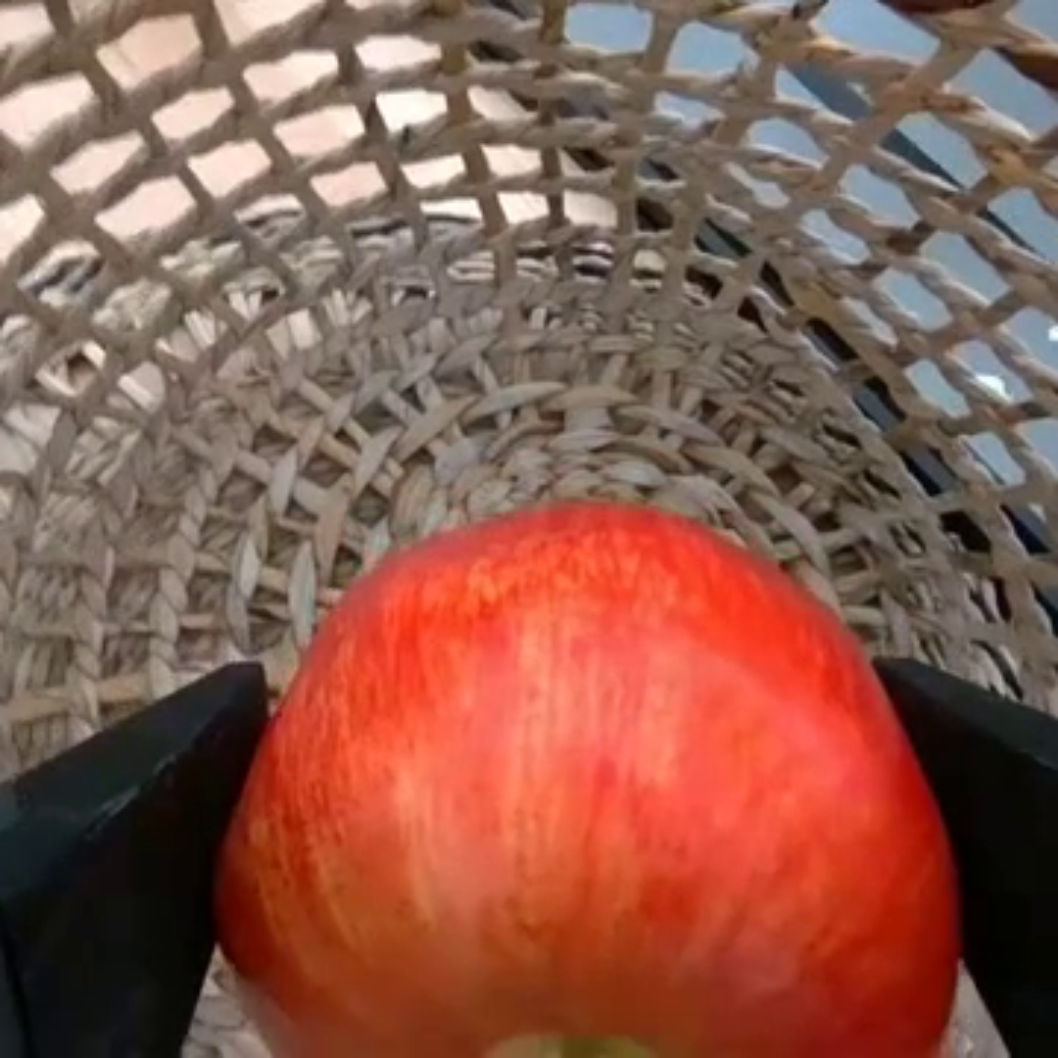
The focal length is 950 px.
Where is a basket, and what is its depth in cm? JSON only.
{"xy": [80, 307], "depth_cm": 23.7}
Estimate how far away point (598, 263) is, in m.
0.291
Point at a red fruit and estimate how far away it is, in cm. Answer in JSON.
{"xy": [592, 839], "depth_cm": 7.2}
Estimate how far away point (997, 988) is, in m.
0.085
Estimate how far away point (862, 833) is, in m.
0.076
